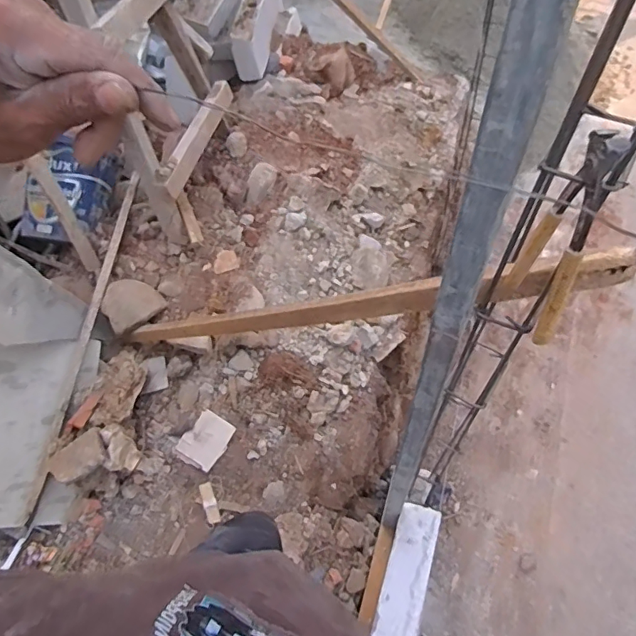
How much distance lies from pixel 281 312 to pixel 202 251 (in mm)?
767

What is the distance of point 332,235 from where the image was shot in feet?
5.713

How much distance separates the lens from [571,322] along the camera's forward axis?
2.428m

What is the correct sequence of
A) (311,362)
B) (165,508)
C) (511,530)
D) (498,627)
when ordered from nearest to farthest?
(165,508), (311,362), (498,627), (511,530)

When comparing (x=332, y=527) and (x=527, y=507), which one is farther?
(x=527, y=507)

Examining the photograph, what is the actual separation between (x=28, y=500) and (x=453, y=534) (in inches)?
58.58

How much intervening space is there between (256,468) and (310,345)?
15.94 inches

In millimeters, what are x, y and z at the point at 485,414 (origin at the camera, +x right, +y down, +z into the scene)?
(766, 440, 2278)

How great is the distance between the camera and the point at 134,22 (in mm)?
1392

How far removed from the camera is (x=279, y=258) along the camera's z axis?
167.3cm

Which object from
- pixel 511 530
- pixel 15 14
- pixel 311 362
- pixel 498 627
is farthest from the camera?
pixel 511 530

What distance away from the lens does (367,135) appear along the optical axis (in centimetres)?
203.3

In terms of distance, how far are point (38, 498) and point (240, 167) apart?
4.004 ft

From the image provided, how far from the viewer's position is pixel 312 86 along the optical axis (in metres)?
2.127

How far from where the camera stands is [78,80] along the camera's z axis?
251 mm

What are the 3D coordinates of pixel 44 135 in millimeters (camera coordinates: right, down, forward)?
(-147, -98, 268)

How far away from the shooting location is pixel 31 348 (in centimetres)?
131.0

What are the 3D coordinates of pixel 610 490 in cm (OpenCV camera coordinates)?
(112.5, 66.2, 191.9)

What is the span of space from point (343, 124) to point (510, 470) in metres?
1.589

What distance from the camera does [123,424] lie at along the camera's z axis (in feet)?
4.137

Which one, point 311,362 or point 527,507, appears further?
point 527,507

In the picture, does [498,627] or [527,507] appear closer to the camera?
[498,627]

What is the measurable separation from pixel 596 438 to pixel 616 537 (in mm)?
392
